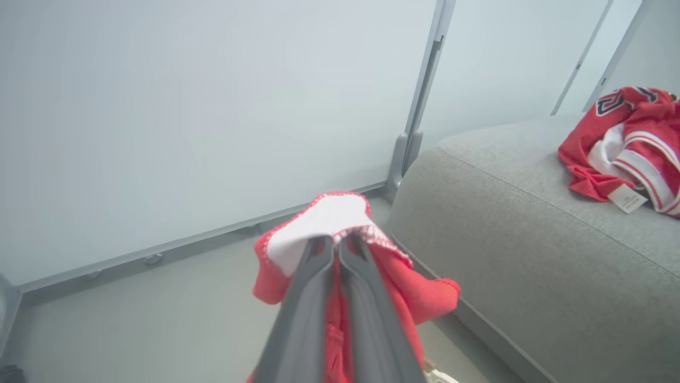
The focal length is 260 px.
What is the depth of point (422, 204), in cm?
49.5
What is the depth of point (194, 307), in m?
0.53
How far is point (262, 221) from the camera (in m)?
0.67
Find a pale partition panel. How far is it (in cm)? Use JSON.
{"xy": [212, 116], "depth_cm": 47.1}
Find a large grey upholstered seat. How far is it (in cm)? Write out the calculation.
Position in the image: (504, 256)
Edge pixels: (478, 337), (615, 205)
Span in the image = √((615 − 478)² + (337 − 205)²) = 190 px
True span ≈ 29.9 cm
Depth = focal length × true span / span in the image = 260 × 29.9 / 190 = 40.9 cm
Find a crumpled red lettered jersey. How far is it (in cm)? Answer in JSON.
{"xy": [627, 133], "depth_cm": 32.0}
